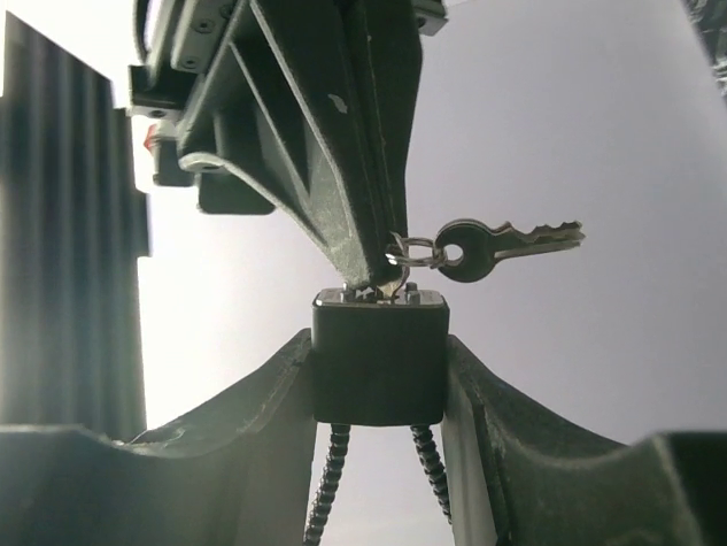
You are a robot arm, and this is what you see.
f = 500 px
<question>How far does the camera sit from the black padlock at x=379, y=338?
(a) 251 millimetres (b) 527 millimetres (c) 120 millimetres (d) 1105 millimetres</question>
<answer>(c) 120 millimetres</answer>
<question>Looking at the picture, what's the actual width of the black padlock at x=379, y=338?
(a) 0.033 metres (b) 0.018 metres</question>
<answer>(a) 0.033 metres</answer>
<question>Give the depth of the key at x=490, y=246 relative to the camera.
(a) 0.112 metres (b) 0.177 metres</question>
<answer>(a) 0.112 metres</answer>
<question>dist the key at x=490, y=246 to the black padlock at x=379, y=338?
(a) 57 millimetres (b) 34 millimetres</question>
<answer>(b) 34 millimetres</answer>
